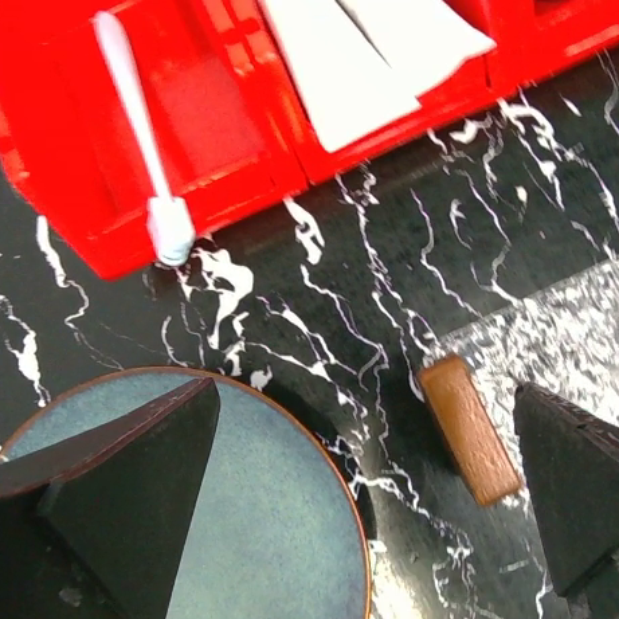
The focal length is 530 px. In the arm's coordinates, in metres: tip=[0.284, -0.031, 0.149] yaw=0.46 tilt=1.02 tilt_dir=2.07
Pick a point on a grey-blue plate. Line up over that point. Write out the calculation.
Grey-blue plate: pixel (274, 567)
Spot straight below the gripper: (384, 402)
Error right in the image ≈ -0.056 m
Error up in the image ≈ -0.086 m
Image right, in the arm's axes = (cos(yaw), sin(yaw)) = (cos(0.46), sin(0.46)) = (0.896, 0.444)
Image up, in the arm's axes = (-sin(yaw), cos(yaw)) = (-0.444, 0.896)
Move = error right · image right + error up · image up = -0.056 · (0.896, 0.444) + (-0.086) · (-0.444, 0.896) = (-0.012, -0.102) m
New position = tip + move = (0.284, -0.031) + (-0.012, -0.102) = (0.272, -0.133) m
Length of the move = √((-0.012)² + (-0.102)²) = 0.103 m
Lined up already (within 0.02 m)? 0.103 ≥ 0.02, so no
